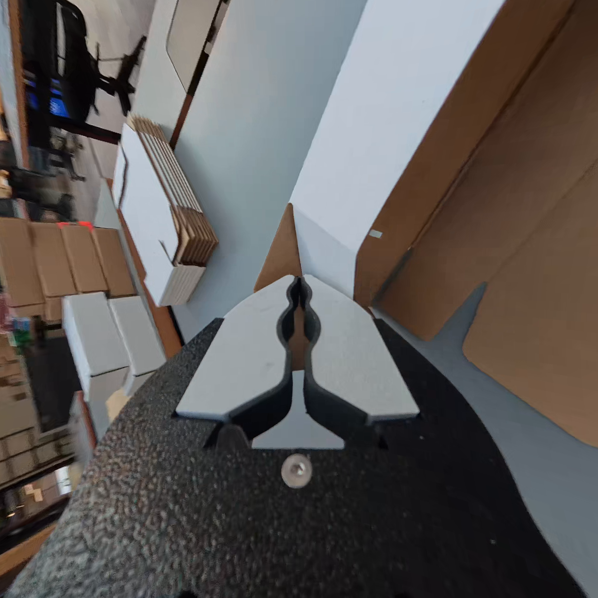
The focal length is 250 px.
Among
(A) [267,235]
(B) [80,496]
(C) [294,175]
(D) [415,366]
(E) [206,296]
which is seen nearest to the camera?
(B) [80,496]

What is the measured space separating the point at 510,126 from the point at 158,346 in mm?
525

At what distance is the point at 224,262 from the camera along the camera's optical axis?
33.8 centimetres

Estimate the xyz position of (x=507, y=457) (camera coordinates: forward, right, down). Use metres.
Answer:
(0.157, 0.131, 0.099)

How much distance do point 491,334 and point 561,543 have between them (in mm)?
125

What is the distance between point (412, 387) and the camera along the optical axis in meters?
0.070

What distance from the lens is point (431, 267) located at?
0.172 m

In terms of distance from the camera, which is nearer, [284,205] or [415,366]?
[415,366]

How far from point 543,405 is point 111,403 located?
88.7 cm

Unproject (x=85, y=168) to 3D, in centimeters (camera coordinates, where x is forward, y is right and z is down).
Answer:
(347.4, -295.2, -180.5)

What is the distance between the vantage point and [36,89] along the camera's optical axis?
130.7 centimetres

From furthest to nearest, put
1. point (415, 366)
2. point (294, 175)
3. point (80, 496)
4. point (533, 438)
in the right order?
point (294, 175) > point (533, 438) > point (415, 366) > point (80, 496)

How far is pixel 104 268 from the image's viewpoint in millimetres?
486

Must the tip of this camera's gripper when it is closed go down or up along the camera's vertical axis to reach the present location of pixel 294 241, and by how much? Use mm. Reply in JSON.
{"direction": "up", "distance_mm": 18}

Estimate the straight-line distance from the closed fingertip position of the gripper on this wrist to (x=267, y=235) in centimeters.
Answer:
15.0

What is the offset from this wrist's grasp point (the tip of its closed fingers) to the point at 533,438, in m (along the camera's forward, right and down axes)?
(0.005, 0.139, 0.093)

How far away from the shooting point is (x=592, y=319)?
127mm

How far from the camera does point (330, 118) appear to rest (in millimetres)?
101

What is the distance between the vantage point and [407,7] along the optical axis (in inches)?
3.02

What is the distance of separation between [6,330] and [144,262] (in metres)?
4.176

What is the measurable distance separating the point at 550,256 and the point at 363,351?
0.430 feet

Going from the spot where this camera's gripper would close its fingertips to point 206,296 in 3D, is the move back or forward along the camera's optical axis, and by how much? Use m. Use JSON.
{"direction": "forward", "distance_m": 0.239}

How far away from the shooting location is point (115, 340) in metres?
0.429

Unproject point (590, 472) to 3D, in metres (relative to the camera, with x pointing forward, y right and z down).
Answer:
(0.134, 0.155, 0.093)

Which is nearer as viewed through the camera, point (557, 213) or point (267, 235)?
point (557, 213)

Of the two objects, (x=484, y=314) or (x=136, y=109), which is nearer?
(x=484, y=314)

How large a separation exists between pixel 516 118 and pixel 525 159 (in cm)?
2.3
